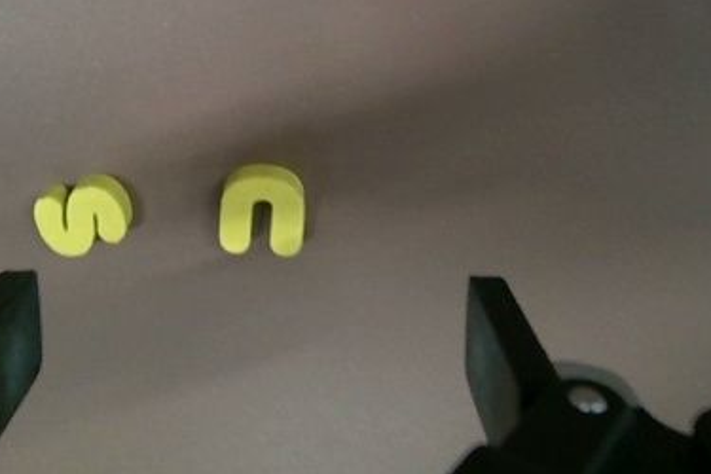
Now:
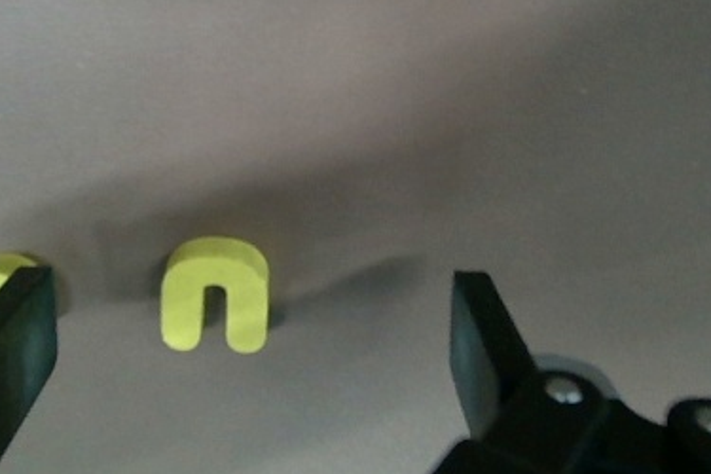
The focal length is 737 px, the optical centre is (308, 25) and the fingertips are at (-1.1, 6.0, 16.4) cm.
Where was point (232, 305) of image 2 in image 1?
[276, 217]
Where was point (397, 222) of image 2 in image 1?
[410, 154]
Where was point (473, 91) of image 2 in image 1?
[470, 54]
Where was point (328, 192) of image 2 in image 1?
[356, 128]
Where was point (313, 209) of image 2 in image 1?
[343, 142]
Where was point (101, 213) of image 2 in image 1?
[175, 141]
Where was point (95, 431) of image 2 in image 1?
[161, 319]
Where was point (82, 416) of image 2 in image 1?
[151, 306]
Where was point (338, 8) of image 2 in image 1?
out of view
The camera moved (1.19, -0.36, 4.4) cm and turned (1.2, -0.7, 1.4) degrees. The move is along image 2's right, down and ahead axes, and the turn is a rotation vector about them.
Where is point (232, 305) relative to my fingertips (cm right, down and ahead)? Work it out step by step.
Match in image 1: (276, 217)
Lens distortion: small
Corrected for the turn = (276, 217) rotated by (-1.2, 0.7, -1.4) degrees = (290, 234)
Disparity in y = 234 - 305 = -71 px
Pixels from centre = 234 - 25 = 209 px
Depth = (focal length * move down - pixels from centre * move ahead) / disparity = (737 * (-0.36) - 209 * 4.4) / (-71) = (-265.32 - 919.6) / (-71) = -1184.92 / (-71) = 16.7 cm
Right of the camera = (x - centre x) * depth / focal length = (232 - 308) * 16.7 / 737 = -1.7 cm
Down from the camera = (y - centre y) * depth / focal length = (305 - 25) * 16.7 / 737 = 6.3 cm
From the fingertips = (right, down, depth) - fingertips = (-1.7, 6.3, 16.7) - (-1.1, 6.0, 16.4) = (-0.6, 0.3, 0.3) cm
If I closed now, would that point be between the fingertips? yes
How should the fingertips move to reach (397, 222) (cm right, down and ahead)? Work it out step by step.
Match in image 1: (410, 154)
Lens distortion: small
Corrected for the turn = (410, 154) rotated by (-1.2, 0.7, -1.4) degrees = (423, 168)
Disparity in y = 168 - 222 = -54 px
Pixels from centre = 168 - 25 = 143 px
Depth = (focal length * move down - pixels from centre * move ahead) / disparity = (737 * (-0.36) - 143 * 4.4) / (-54) = (-265.32 - 629.2) / (-54) = -894.52 / (-54) = 16.6 cm
Right of the camera = (x - centre x) * depth / focal length = (397 - 308) * 16.6 / 737 = 2.0 cm
Down from the camera = (y - centre y) * depth / focal length = (222 - 25) * 16.6 / 737 = 4.4 cm
From the fingertips = (right, down, depth) - fingertips = (2.0, 4.4, 16.6) - (-1.1, 6.0, 16.4) = (3.1, -1.6, 0.2) cm
If I closed now, would that point be between the fingertips? maybe
